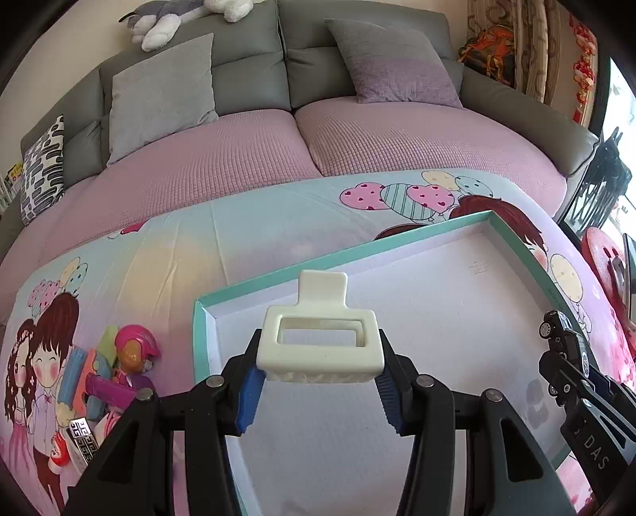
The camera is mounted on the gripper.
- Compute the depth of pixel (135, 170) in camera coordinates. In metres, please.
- 0.419 metres
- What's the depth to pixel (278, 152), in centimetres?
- 40.3 centimetres
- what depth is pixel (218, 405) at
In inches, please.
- 2.7 inches
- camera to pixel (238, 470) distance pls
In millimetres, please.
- 112 millimetres
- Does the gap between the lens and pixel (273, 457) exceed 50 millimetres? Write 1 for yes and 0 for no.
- 1
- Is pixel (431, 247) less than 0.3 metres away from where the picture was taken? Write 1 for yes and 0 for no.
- 1
